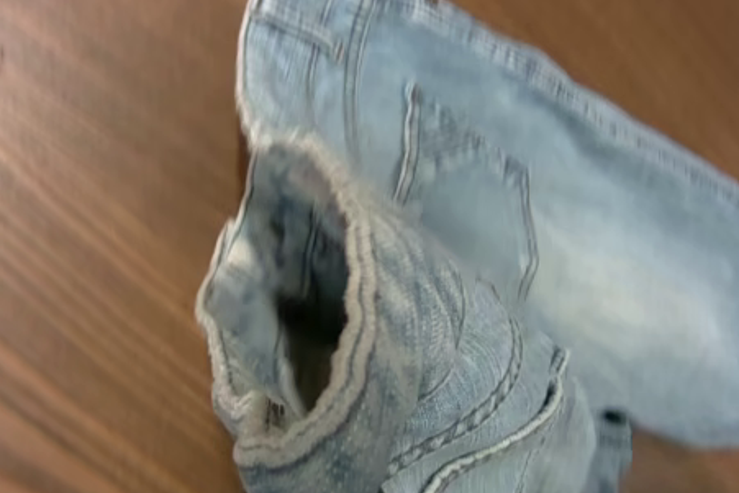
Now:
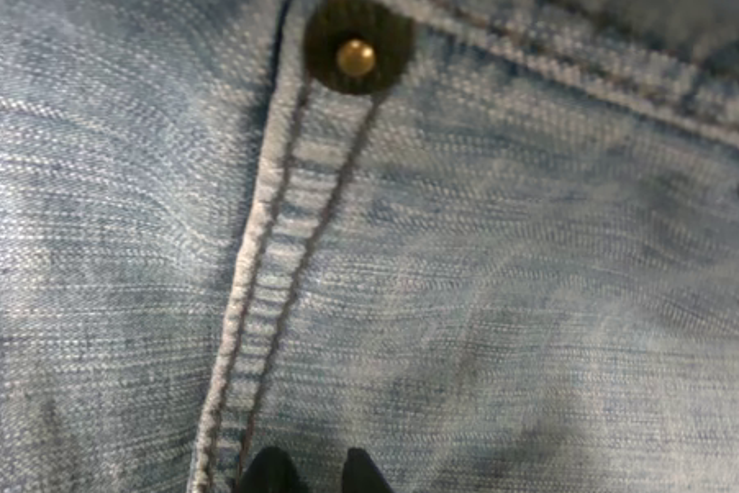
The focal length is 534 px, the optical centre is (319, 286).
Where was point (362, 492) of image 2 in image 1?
on the gripper
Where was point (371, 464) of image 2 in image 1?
on the gripper
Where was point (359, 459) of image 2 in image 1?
on the gripper
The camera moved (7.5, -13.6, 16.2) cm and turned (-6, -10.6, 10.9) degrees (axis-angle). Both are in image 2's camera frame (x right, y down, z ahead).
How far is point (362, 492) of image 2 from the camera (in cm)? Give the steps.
Same point in image 1: it moves with the camera, so can't triangulate
Estimated depth ≈ 7.5 cm
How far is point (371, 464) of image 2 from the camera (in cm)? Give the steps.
Same point in image 1: it moves with the camera, so can't triangulate
Estimated depth ≈ 8.4 cm
